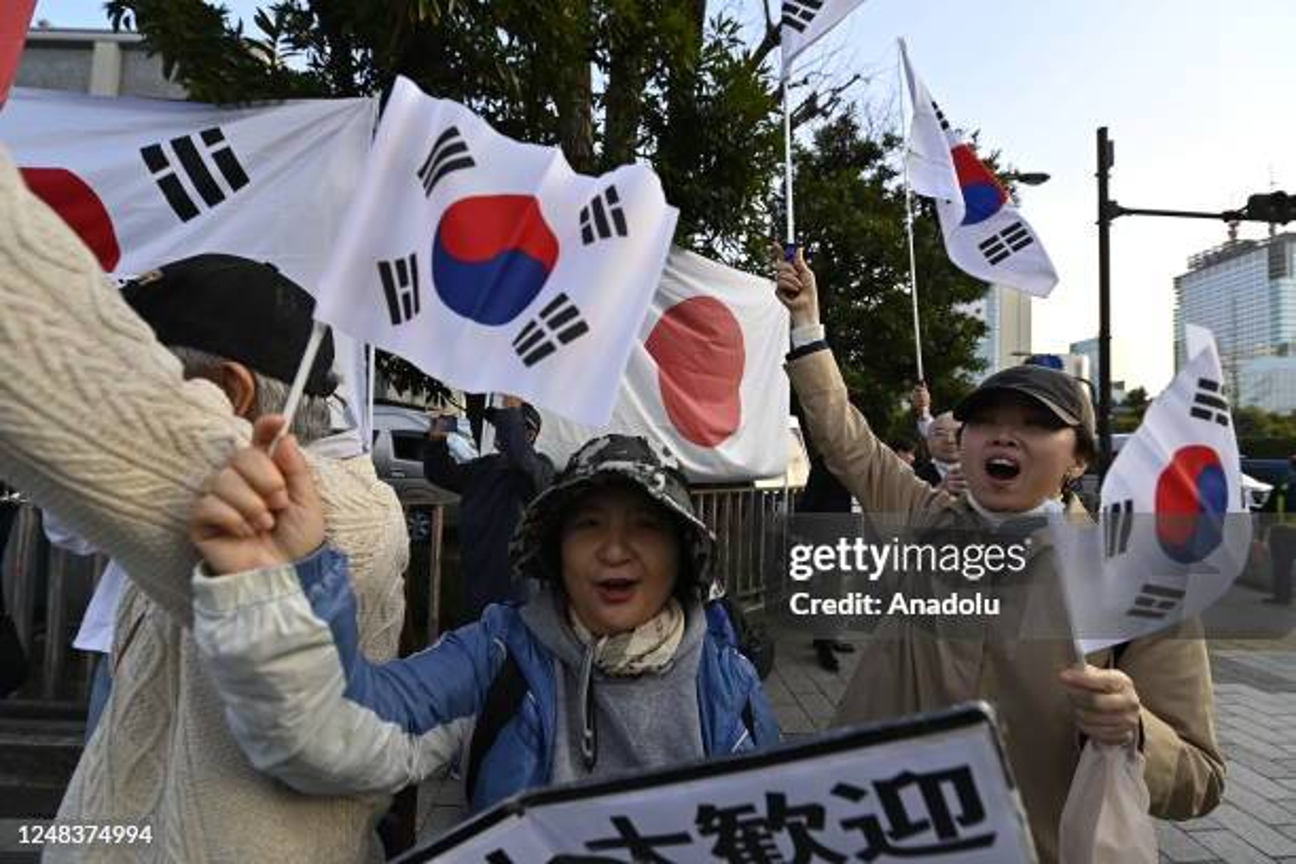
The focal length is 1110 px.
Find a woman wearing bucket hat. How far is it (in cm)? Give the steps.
Position in the image: (486, 672)
Opposite edges: (198, 630), (748, 663)
Size in pixels = √((748 - 198)² + (663 - 630)²) = 551 px
True size ≈ 82.0 cm
Distance = focal length × true size / size in pixels = 1110 × 82.0 / 551 = 165.2 cm
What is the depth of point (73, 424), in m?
1.173
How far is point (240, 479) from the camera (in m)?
1.235
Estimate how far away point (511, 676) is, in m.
1.668
